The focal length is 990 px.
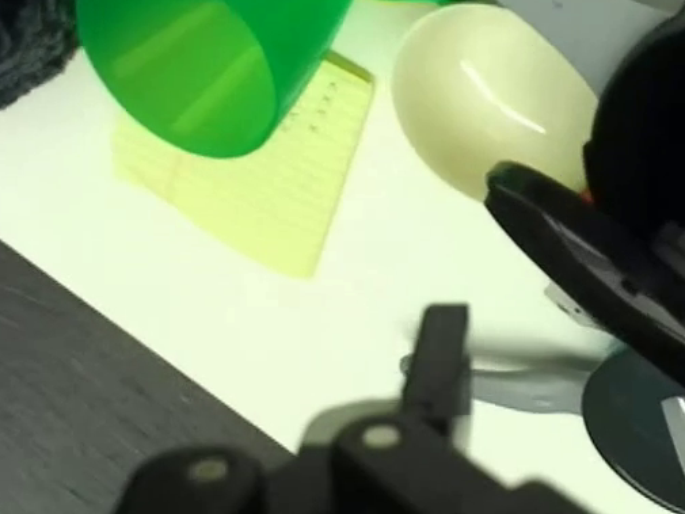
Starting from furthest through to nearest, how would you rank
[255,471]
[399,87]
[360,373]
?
[360,373]
[399,87]
[255,471]

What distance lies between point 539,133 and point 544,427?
189mm

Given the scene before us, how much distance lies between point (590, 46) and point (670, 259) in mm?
68

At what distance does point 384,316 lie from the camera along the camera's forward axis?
1.695 feet

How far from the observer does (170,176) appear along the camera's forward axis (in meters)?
0.515

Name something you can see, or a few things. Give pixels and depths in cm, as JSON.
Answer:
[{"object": "cream bowl", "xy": [487, 87], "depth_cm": 37.7}]

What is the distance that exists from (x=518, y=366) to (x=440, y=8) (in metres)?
0.203

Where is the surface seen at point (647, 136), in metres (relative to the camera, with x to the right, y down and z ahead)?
(0.095, -0.038, 0.300)

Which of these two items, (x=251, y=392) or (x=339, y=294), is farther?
(x=251, y=392)

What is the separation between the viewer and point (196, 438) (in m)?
0.897

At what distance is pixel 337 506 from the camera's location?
116 mm

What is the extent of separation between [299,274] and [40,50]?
0.623 ft

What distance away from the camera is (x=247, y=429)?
2.995ft

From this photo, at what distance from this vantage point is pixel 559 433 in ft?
1.655

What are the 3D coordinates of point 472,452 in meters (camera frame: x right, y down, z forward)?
(0.072, 0.108, 0.553)

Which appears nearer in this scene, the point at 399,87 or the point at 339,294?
the point at 399,87

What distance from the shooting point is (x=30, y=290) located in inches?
36.17

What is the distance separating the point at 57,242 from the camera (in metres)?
0.619
